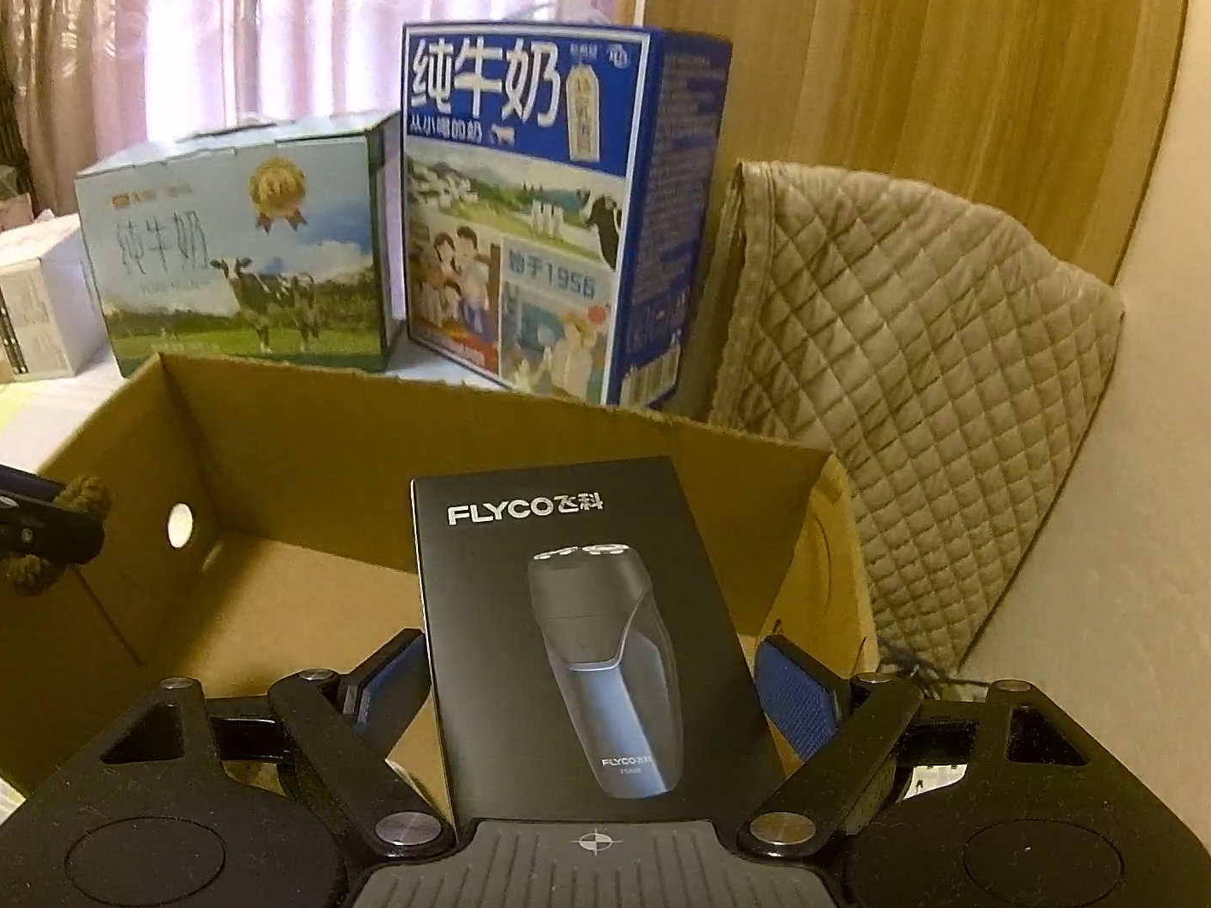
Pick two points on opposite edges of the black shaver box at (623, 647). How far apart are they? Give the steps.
Actual span ≈ 6.6 cm
Edge pixels: (432, 671), (735, 634)
Apparent span = √((735 - 432)² + (671 - 634)²) = 305 px
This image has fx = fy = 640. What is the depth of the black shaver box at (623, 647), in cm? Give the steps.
Depth = focal length · actual span / apparent span = 640 · 6.6 / 305 = 13.8 cm
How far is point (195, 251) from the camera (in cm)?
40.3
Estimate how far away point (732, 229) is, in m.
0.436
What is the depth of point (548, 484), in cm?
16.2
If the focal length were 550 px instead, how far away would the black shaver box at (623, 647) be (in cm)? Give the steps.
Depth = focal length · actual span / apparent span = 550 · 6.6 / 305 = 11.9 cm
